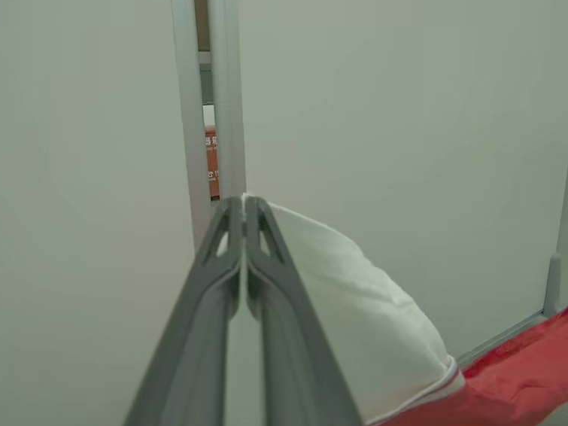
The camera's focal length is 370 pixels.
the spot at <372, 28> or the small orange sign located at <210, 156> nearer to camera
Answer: small orange sign located at <210, 156>
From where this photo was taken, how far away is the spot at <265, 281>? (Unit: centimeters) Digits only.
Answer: 8.0
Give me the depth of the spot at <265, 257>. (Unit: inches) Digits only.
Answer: 3.4
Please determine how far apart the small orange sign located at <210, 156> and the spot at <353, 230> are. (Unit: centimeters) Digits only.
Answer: 27.6
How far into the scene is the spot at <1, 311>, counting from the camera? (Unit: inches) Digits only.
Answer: 15.6
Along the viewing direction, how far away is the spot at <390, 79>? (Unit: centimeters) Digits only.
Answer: 60.7
